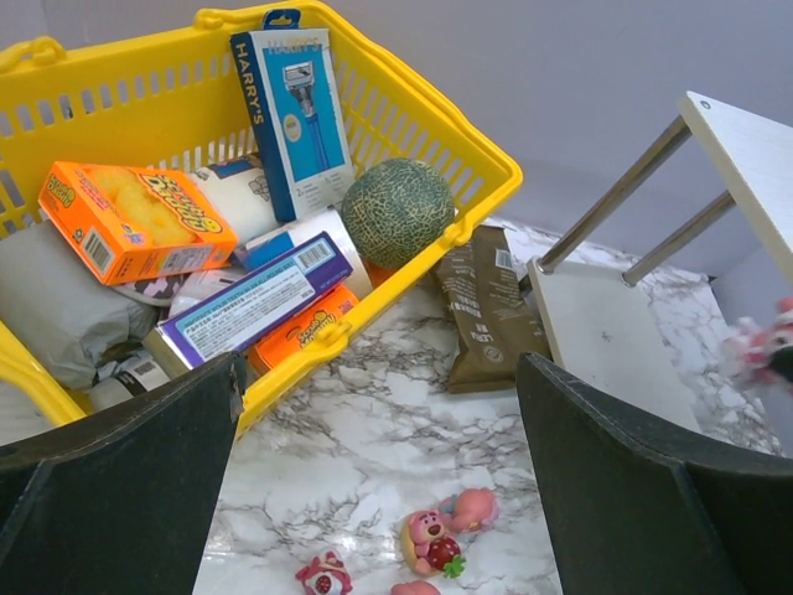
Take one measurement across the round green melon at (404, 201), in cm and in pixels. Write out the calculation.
Real span ≈ 10.9 cm
Edge pixels: (354, 242), (439, 175)
Span in pixels = √((439 - 354)² + (242 - 175)²) = 108 px
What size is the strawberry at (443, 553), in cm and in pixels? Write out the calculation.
Real span ≈ 3.7 cm
Edge pixels: (432, 542), (461, 571)
Span in pixels = √((461 - 432)² + (571 - 542)²) = 41 px
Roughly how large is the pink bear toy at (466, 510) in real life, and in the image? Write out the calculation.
Real span ≈ 5.9 cm
Edge pixels: (441, 516), (497, 505)
Span in pixels = √((497 - 441)² + (516 - 505)²) = 57 px
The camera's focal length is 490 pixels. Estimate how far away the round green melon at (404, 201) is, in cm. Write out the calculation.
Distance = focal length × real span / span in pixels = 490 × 10.9 / 108 = 49.5 cm
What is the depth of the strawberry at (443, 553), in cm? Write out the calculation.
Distance = focal length × real span / span in pixels = 490 × 3.7 / 41 = 44.2 cm
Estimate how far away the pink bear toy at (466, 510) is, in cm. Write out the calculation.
Distance = focal length × real span / span in pixels = 490 × 5.9 / 57 = 50.7 cm
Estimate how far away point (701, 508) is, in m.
0.060
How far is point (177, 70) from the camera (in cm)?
45.2
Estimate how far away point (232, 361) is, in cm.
14.0
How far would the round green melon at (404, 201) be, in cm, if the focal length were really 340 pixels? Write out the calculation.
Distance = focal length × real span / span in pixels = 340 × 10.9 / 108 = 34.3 cm
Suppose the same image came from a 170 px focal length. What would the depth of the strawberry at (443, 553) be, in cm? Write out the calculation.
Distance = focal length × real span / span in pixels = 170 × 3.7 / 41 = 15.3 cm
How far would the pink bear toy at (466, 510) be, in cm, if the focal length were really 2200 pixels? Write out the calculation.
Distance = focal length × real span / span in pixels = 2200 × 5.9 / 57 = 227.7 cm
